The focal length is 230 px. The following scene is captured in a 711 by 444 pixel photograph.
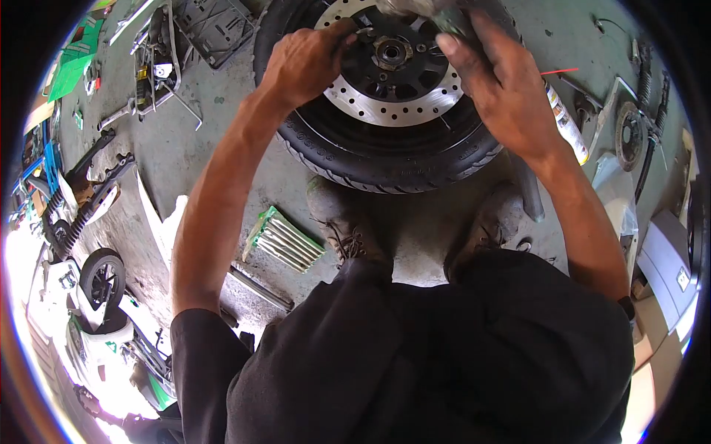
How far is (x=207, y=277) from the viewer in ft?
0.66

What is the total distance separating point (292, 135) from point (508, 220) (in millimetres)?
431

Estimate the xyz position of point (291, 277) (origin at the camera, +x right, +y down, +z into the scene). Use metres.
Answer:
(-0.195, 0.134, 0.633)

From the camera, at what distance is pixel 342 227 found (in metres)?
0.44

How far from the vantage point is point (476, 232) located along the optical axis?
16.76 inches

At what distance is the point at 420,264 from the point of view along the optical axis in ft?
1.83

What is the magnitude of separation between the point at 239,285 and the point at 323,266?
356 millimetres

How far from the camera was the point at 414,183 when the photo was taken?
1.124 ft

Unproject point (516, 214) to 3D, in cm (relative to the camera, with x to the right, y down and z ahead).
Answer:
(32.3, -3.5, 38.2)

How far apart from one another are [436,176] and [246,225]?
1.560 feet

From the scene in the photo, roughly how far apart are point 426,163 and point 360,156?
0.10 metres

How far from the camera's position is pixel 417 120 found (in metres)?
0.27

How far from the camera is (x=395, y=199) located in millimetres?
457

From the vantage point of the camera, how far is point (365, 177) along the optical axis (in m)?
0.35

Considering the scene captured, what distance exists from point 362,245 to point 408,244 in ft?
0.49

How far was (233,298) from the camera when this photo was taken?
2.442 ft

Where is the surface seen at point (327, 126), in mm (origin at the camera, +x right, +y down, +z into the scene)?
(-47, -159, 316)

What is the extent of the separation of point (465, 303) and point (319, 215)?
1.436 feet
